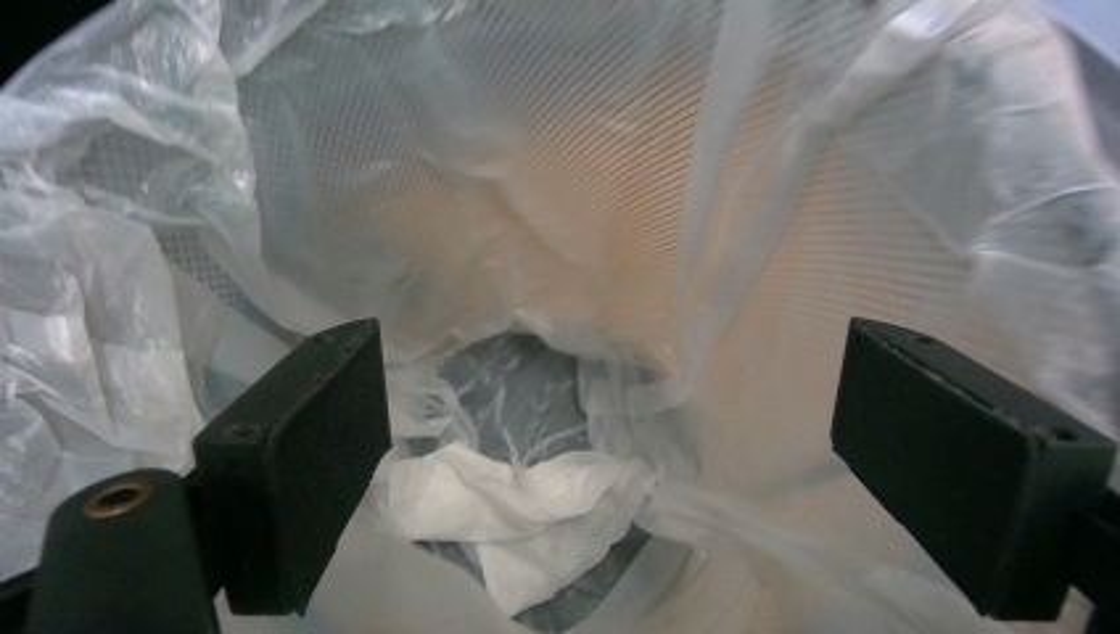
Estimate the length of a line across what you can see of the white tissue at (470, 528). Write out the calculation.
Real size: about 12.5 cm
Endpoints: (382, 523), (619, 537)
Size in the image = sqrt((619 - 382)^2 + (537 - 523)^2) = 237 px
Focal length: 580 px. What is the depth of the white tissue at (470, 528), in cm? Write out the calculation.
Distance from the camera = focal length * real size / size in the image = 580 * 12.5 / 237 = 30.6 cm
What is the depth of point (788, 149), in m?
0.175
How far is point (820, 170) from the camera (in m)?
0.173
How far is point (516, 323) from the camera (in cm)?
33.4
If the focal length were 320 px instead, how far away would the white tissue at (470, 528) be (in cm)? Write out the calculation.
Distance from the camera = focal length * real size / size in the image = 320 * 12.5 / 237 = 16.9 cm
